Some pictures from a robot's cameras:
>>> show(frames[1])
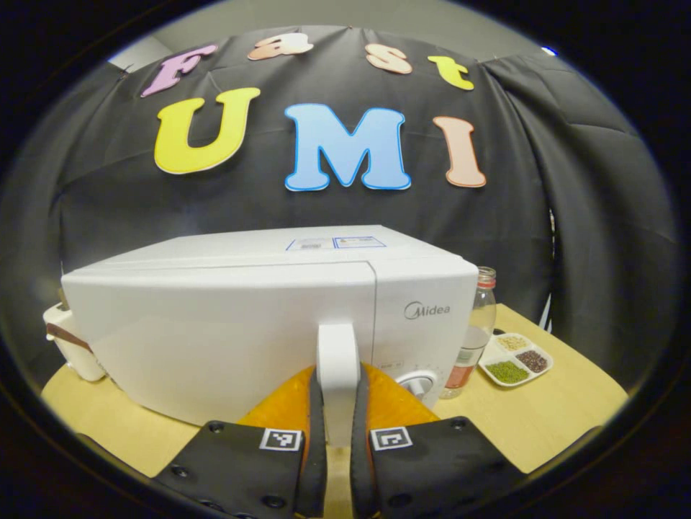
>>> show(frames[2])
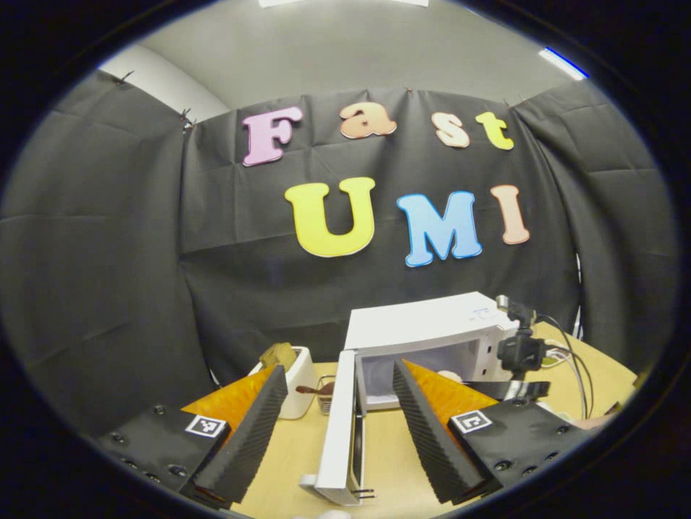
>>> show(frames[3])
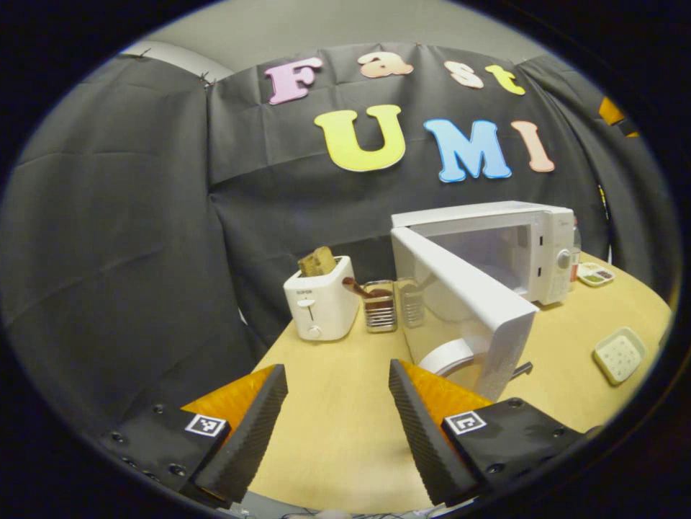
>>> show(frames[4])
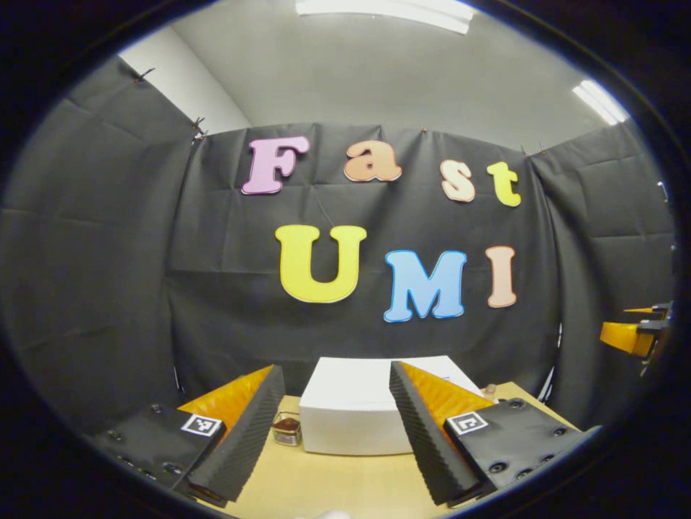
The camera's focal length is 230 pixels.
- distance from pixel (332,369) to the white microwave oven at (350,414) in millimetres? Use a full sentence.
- Measured point to point, pixel (332,369) and the white microwave oven at (350,414) are 221mm apart.
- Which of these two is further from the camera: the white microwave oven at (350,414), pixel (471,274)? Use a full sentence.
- From the camera's viewpoint, the farther of the white microwave oven at (350,414) and pixel (471,274) is pixel (471,274).
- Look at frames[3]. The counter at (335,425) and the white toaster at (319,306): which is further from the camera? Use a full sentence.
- Checking the counter at (335,425) against the white toaster at (319,306), the farther from the camera turns out to be the white toaster.
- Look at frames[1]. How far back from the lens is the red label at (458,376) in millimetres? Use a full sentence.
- The estimated depth of the red label at (458,376) from the camera is 266mm.
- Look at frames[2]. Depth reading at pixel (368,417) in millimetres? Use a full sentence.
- Pixel (368,417) sits 483mm from the camera.
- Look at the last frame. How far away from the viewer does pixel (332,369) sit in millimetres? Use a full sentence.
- The distance from the camera to pixel (332,369) comes out to 615mm.
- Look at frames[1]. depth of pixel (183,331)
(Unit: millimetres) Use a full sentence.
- The picture puts pixel (183,331) at a depth of 127mm.
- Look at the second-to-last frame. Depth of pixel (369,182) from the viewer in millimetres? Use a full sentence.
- Pixel (369,182) sits 824mm from the camera.
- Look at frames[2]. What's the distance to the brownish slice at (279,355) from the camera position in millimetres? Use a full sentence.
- Along the camera's viewing axis, the brownish slice at (279,355) is 560mm out.
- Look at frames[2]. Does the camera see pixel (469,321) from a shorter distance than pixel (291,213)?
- Yes
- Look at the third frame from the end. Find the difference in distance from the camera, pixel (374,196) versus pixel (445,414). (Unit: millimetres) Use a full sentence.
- Pixel (374,196) is more remote from the camera than pixel (445,414) by 823mm.
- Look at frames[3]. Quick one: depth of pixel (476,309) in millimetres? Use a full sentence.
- Pixel (476,309) sits 124mm from the camera.
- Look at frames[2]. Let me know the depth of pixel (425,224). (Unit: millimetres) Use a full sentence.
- Pixel (425,224) has a depth from the camera of 891mm.
